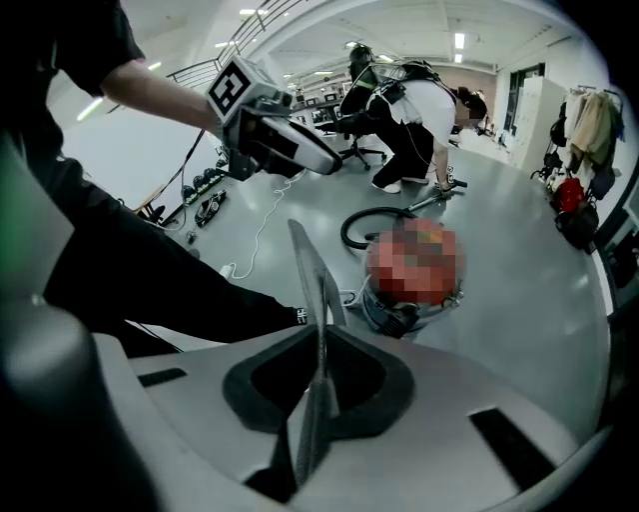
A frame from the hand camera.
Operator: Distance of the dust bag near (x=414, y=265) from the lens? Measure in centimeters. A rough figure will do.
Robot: 32
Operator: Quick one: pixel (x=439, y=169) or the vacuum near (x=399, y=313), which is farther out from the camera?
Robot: pixel (x=439, y=169)
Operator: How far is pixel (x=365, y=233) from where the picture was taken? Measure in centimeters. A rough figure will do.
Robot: 98
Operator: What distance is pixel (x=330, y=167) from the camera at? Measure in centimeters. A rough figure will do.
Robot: 17
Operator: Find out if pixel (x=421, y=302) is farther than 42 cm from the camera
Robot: no
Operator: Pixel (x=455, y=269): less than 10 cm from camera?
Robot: no
